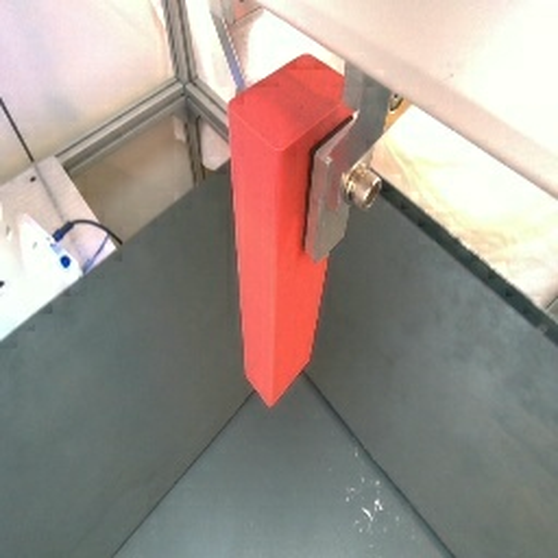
Estimate how far from the lens the surface at [127, 365] is. Tell me briefly.

The depth at the surface at [127, 365] is 364 mm.

For this image, determine the depth of the surface at [478, 190]. Answer in a sentence.

Seen from the camera, the surface at [478, 190] lies at a depth of 420 mm.

Along the viewing direction, how far away is the surface at [173, 22]? Answer in a sentence.

The surface at [173, 22] has a depth from the camera of 714 mm.

What's the camera's distance to the surface at [27, 524]? Answer in a sentence.

The estimated depth of the surface at [27, 524] from the camera is 325 mm.

